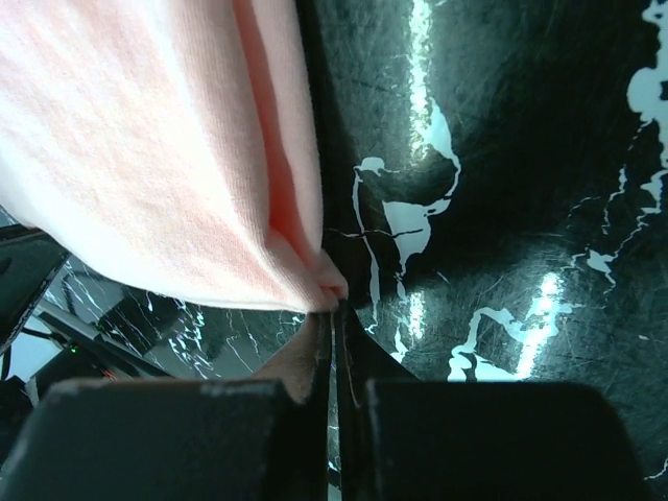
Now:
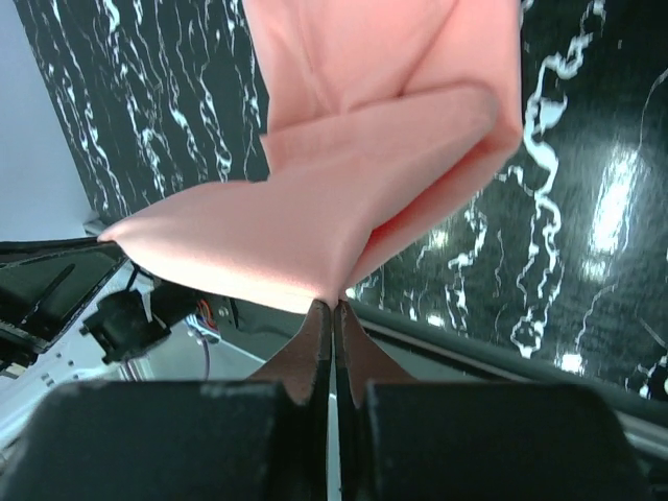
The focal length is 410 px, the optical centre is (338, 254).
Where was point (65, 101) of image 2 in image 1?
out of view
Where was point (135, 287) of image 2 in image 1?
[14, 374]
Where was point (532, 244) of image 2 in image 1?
hidden
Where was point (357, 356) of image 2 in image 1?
on the gripper
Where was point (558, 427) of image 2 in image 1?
on the gripper
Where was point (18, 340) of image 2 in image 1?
out of view
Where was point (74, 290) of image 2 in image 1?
moved
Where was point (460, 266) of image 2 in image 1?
hidden
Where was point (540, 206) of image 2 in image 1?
hidden
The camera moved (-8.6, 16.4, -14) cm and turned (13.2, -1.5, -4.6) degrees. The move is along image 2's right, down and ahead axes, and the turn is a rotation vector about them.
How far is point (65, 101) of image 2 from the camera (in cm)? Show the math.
Match in image 1: out of view, so can't triangulate
Depth: about 60.7 cm
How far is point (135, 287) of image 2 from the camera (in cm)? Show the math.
Match in image 1: (14, 374)
Lens distortion: small
Corrected for the turn = (14, 374) rotated by (-13.2, 1.5, 4.6) degrees = (-11, 453)
Disparity in y = 453 - 287 = 166 px
Pixels from centre = 453 - 254 = 199 px
Depth = (focal length * move down - pixels from centre * move ahead) / disparity = (410 * 16.4 - 199 * (-14)) / 166 = (6724 - (-2786)) / 166 = 9510 / 166 = 57.3 cm
